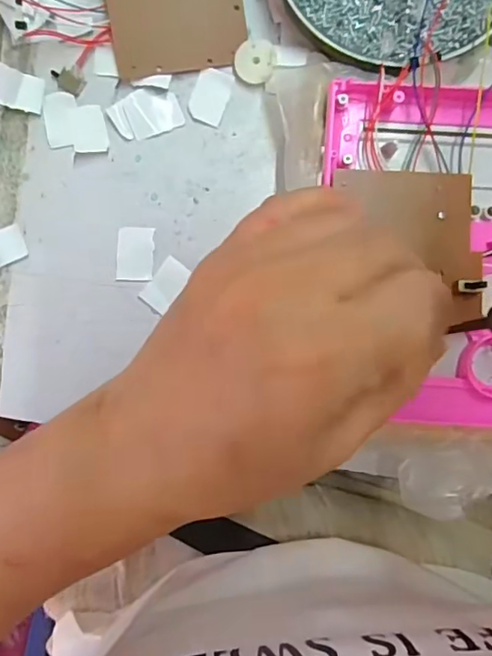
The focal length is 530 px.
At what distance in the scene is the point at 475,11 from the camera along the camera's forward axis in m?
0.271

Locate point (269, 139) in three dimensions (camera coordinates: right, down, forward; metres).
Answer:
(0.013, -0.106, 0.295)

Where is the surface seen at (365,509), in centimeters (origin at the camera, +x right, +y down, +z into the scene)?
(7.7, 11.7, 35.2)

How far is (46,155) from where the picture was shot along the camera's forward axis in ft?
0.957

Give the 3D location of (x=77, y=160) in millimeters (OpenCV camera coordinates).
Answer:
(-94, -94, 291)

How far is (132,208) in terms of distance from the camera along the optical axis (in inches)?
11.65

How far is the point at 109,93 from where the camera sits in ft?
0.943

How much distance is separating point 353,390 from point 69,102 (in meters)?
0.238

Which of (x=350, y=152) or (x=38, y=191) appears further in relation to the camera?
(x=38, y=191)

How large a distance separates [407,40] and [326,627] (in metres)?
0.283

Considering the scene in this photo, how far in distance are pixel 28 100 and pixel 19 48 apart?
0.100ft

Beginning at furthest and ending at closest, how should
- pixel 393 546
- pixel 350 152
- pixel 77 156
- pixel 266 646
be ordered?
pixel 393 546 > pixel 77 156 > pixel 350 152 > pixel 266 646

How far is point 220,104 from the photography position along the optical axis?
29.2cm

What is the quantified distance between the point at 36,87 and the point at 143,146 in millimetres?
67

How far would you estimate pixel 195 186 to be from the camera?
0.296 m

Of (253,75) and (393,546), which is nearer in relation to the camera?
(253,75)

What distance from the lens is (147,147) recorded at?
29.3 cm

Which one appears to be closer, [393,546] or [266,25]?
[266,25]

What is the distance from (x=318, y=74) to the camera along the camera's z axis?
10.49 inches

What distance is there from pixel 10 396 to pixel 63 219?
106 mm

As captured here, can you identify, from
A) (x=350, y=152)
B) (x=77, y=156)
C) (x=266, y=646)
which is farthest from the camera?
(x=77, y=156)

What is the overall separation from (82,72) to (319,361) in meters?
0.237

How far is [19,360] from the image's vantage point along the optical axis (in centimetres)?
30.0
